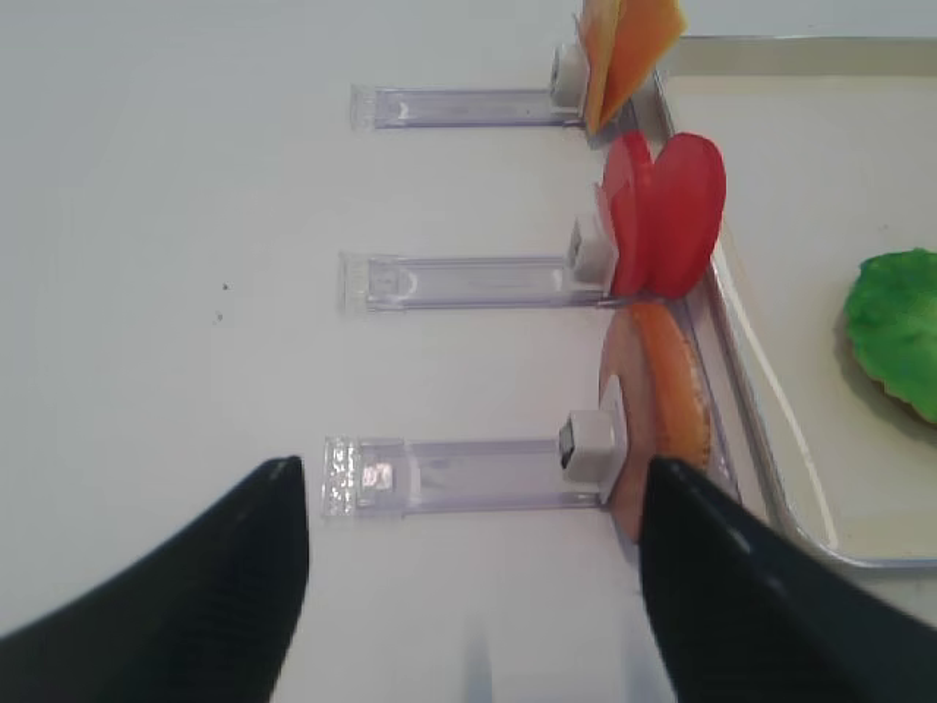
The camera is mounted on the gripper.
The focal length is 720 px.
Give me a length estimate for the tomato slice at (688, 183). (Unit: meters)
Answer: 0.077 meters.
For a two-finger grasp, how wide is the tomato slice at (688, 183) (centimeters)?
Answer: 3.1 centimeters.
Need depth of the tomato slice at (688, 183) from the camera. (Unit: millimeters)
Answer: 336 millimeters.
